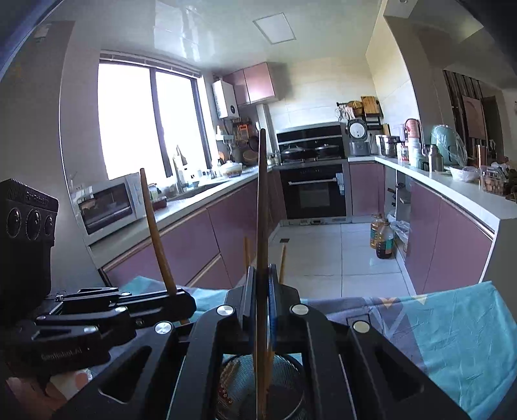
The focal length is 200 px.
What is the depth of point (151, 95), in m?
1.372
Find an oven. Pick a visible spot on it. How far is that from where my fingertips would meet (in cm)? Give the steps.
Where the fingertips would meet: at (261, 278), depth ≈ 12.9 cm
Oven: at (316, 193), depth ≈ 225.4 cm
Forward = object depth - fingertip depth = 225.4 - 12.9 = 212.5 cm
Right of the fingertips ≈ 66.7 cm
Down from the fingertips ≈ -39.6 cm
Total distance = sqrt(forward^2 + right^2 + down^2) = sqrt(212.5^2 + 66.7^2 + (-39.6)^2) = 226.2 cm
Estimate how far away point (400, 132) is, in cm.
136.8
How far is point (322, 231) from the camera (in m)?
2.205
